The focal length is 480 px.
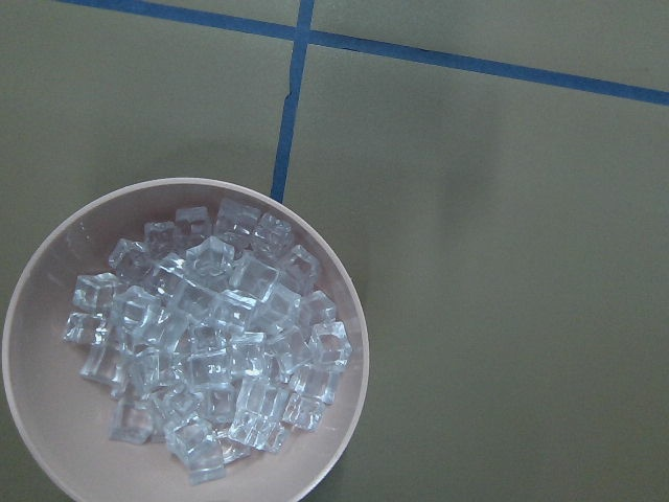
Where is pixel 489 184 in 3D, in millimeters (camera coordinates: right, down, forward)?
(118, -50, 369)

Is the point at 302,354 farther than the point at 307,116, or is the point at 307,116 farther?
the point at 307,116

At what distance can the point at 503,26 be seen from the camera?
1.198 ft

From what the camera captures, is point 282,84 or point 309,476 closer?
point 309,476

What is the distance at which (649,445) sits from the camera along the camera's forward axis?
1.253ft

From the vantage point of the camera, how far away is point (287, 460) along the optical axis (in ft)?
1.030

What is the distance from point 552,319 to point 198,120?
1.016 ft

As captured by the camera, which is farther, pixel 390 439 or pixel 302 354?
pixel 390 439

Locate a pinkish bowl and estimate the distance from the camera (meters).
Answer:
(345, 283), 0.274 meters

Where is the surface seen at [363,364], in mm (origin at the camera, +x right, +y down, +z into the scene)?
(16, 66, 279)

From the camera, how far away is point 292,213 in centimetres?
26.8

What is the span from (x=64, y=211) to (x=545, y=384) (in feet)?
1.276

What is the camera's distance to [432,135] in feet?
1.201

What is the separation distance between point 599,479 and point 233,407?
0.294m

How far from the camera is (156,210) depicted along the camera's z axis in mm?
303

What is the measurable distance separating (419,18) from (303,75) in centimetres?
9.7

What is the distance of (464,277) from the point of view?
37.1cm

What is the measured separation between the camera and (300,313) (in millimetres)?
314
